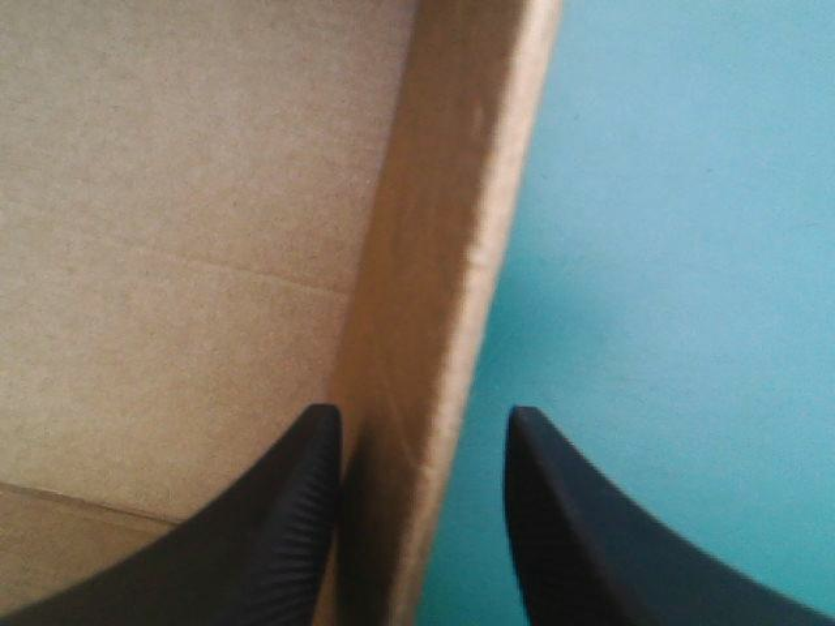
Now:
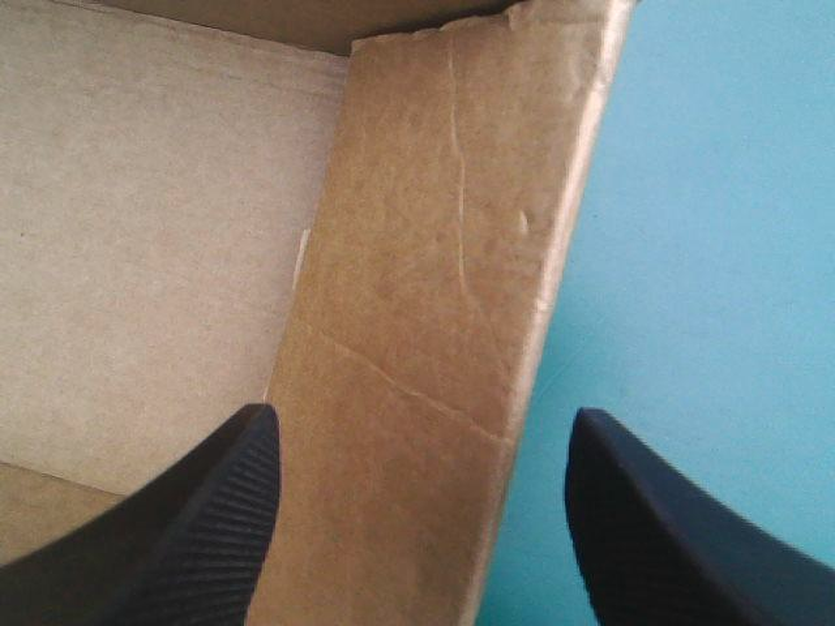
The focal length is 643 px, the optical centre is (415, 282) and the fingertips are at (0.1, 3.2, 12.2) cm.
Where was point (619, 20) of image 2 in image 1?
out of view
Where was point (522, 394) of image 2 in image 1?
[449, 398]
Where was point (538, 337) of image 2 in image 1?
[474, 307]
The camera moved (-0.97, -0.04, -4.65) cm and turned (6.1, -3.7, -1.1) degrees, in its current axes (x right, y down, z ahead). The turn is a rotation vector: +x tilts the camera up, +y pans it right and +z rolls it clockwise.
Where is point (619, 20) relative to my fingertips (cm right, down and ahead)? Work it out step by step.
In image 1: out of view, so can't triangulate
Depth by eye ~ 11.5 cm
Right of the camera = (x - centre x) * depth / focal length = (619 - 415) * 11.5 / 643 = 3.6 cm
Down from the camera = (y - centre y) * depth / focal length = (20 - 282) * 11.5 / 643 = -4.7 cm
Offset = (right, down, depth) - fingertips = (3.6, -4.7, 11.5) - (0.1, 3.2, 12.2) = (3.5, -7.9, -0.7) cm
Between the fingers? no
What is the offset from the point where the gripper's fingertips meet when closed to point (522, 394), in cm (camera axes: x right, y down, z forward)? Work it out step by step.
In image 1: (449, 398)
Lens distortion: small
Corrected for the turn = (449, 398) rotated by (-6.1, 3.7, 1.1) degrees = (489, 472)
Disparity in y = 472 - 394 = 78 px
Pixels from centre = 472 - 282 = 190 px
Depth = (focal length * move down - pixels from centre * move ahead) / disparity = (643 * (-0.04) - 190 * (-4.65)) / 78 = (-25.72 - (-883.5)) / 78 = 857.78 / 78 = 11.0 cm
Right of the camera = (x - centre x) * depth / focal length = (522 - 415) * 11.0 / 643 = 1.8 cm
Down from the camera = (y - centre y) * depth / focal length = (394 - 282) * 11.0 / 643 = 1.9 cm
Offset = (right, down, depth) - fingertips = (1.8, 1.9, 11.0) - (0.1, 3.2, 12.2) = (1.7, -1.3, -1.2) cm
Between the fingers? maybe
